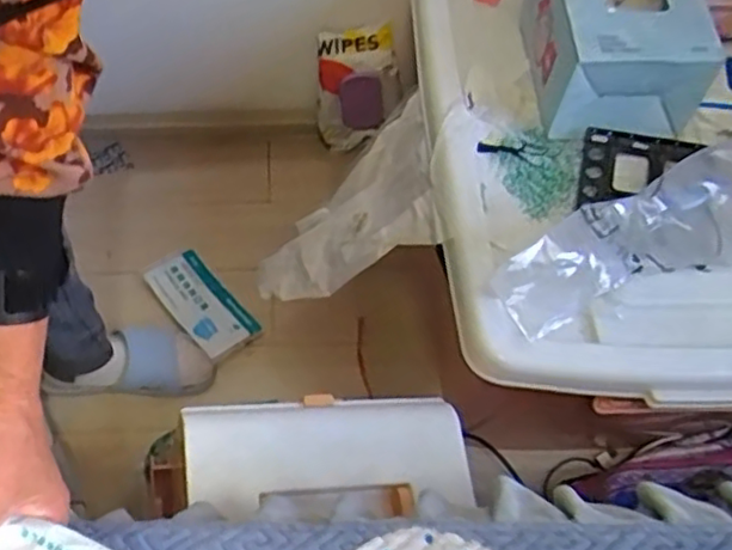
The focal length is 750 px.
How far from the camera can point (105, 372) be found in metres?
0.983

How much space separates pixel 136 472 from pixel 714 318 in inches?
31.74

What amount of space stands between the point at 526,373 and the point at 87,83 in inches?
19.26

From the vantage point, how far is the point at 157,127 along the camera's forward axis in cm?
129.5

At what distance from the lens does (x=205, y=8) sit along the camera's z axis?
3.983 feet

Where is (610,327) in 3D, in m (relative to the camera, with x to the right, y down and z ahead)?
(0.238, 0.053, 0.761)

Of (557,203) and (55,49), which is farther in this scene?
(557,203)

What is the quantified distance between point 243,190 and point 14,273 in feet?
3.067

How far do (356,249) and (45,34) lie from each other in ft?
2.023

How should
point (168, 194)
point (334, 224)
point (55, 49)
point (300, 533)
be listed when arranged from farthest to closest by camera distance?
point (168, 194) > point (334, 224) > point (300, 533) > point (55, 49)

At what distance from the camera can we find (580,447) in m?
1.090

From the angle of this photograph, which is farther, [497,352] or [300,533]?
[497,352]

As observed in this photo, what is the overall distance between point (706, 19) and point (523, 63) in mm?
197

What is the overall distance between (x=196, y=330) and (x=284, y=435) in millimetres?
437

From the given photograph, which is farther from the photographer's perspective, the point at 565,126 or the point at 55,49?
the point at 565,126

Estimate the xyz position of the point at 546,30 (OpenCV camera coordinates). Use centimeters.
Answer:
(19.0, -25.9, 84.9)

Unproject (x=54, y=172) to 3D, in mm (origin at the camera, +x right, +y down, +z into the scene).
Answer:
(-151, -49, 351)

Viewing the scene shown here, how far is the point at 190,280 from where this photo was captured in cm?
113.6

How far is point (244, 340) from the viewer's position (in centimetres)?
108.3

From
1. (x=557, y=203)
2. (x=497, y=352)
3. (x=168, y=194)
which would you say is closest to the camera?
(x=497, y=352)

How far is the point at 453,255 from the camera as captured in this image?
77.0 cm

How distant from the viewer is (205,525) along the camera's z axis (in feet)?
1.518

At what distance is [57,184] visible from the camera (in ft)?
1.169
